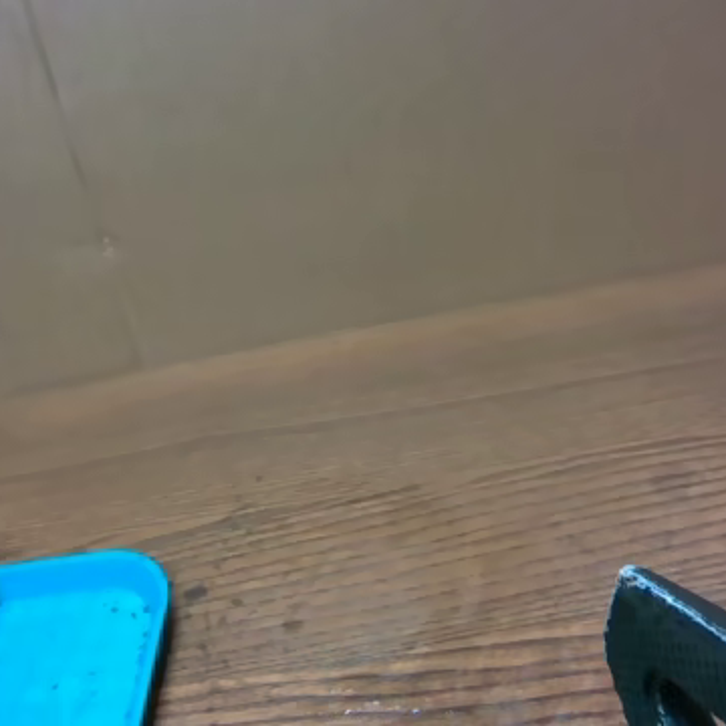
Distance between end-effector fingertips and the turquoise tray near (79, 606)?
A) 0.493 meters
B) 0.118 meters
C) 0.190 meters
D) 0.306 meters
D
